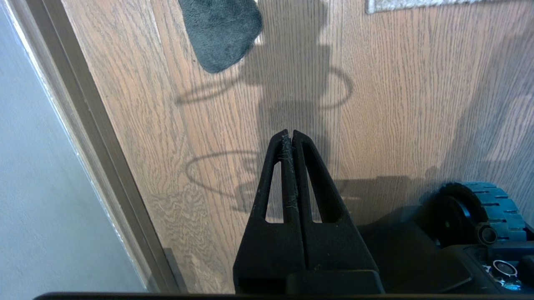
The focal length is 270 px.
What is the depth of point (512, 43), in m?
0.38
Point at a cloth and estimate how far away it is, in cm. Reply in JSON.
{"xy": [220, 31], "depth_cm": 34.0}
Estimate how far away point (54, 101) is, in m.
0.34
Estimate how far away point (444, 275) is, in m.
0.32
